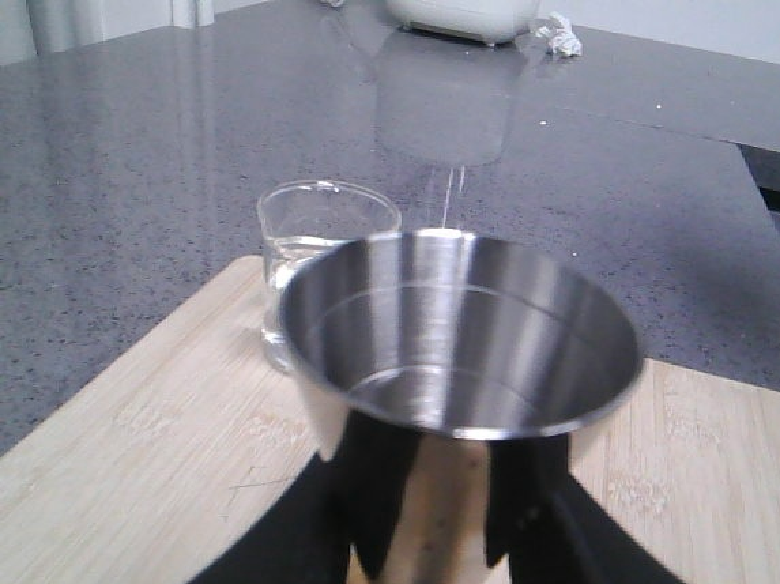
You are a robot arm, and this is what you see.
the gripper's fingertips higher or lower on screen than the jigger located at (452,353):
Lower.
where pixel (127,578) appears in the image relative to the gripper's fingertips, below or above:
Below.
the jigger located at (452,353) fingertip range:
2.4 centimetres.
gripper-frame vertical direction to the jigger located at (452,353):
Up.
